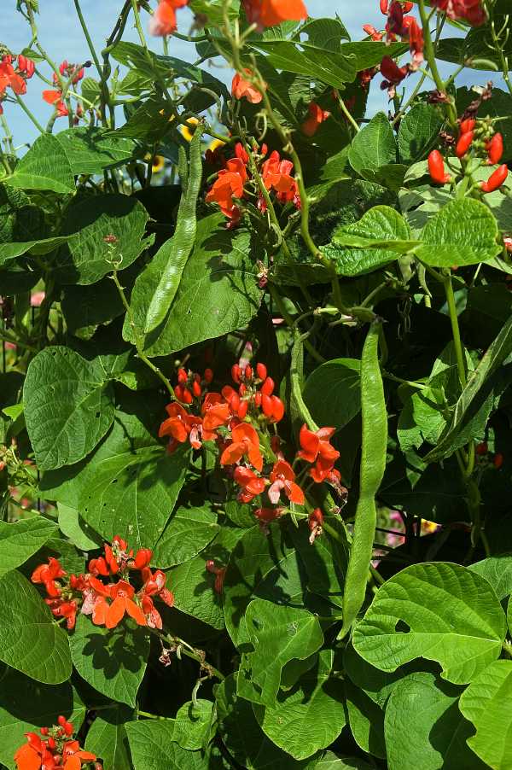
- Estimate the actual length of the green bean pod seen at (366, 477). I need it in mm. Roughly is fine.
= 187
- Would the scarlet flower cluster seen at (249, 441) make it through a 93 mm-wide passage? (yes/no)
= No
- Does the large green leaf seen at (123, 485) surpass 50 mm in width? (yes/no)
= Yes
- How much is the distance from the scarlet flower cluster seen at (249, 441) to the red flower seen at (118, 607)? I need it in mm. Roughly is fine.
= 159
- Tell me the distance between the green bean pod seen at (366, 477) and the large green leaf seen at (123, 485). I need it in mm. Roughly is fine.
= 229
